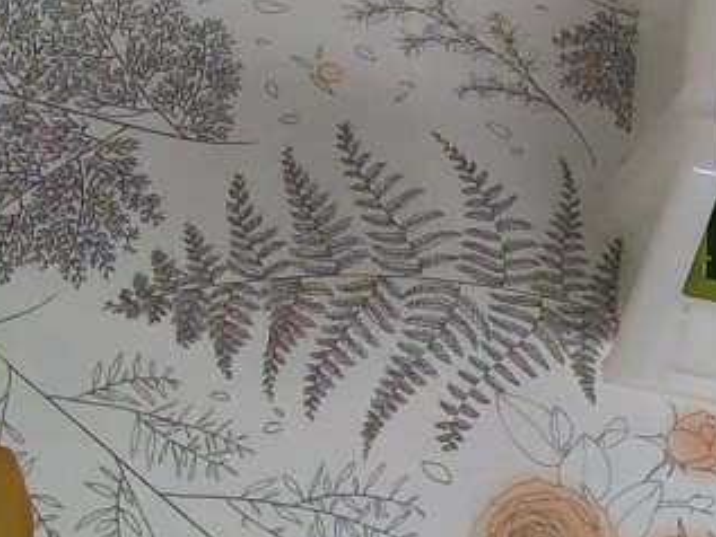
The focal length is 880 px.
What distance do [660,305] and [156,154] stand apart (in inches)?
6.12

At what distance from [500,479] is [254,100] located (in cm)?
13.8

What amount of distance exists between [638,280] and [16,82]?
0.645 ft

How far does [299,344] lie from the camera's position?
10.19 inches

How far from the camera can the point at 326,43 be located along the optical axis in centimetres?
29.2

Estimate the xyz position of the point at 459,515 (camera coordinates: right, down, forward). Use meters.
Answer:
(0.028, 0.066, 0.246)

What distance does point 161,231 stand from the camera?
0.267m

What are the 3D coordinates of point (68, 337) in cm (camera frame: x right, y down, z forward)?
(-7.9, 1.8, 25.5)

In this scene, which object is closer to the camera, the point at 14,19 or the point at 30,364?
the point at 30,364

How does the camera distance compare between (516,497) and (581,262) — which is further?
(581,262)

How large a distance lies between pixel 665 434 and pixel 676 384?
3.3 cm

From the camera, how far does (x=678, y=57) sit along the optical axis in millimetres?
219

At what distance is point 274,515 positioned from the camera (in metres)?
0.244

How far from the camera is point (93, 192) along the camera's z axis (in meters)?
0.270

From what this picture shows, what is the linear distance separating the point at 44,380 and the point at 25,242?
0.041 metres

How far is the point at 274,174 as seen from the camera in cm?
27.5

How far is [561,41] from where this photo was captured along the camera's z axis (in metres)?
0.299

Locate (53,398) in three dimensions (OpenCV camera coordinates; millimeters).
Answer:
(-81, 34, 250)

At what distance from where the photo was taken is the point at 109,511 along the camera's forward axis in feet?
0.793

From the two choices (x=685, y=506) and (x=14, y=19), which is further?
(x=14, y=19)

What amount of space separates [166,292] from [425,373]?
0.256ft
